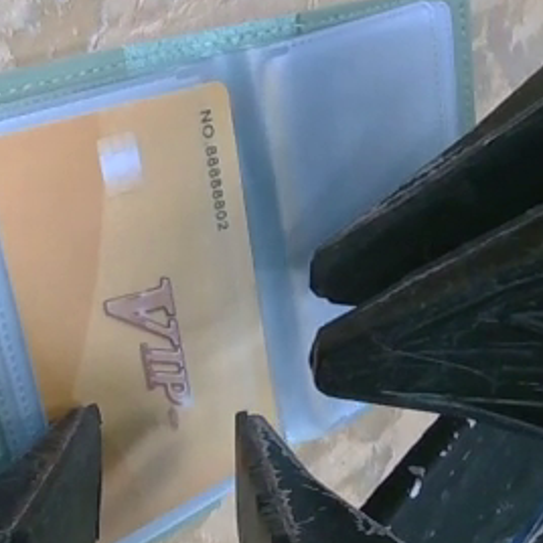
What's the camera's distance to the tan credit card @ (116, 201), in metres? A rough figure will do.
0.15 m
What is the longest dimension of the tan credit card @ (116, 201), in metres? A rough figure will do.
0.08 m
